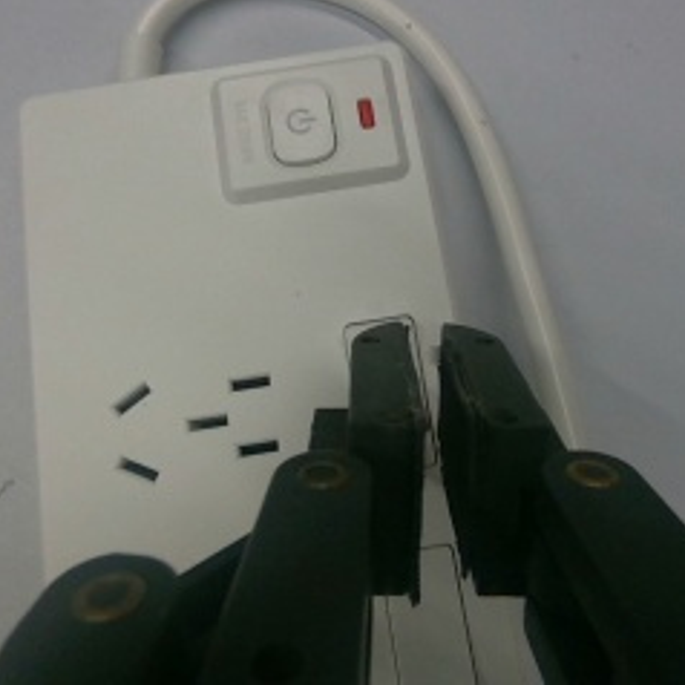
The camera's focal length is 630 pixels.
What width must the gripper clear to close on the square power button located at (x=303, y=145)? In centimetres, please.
3.7 centimetres
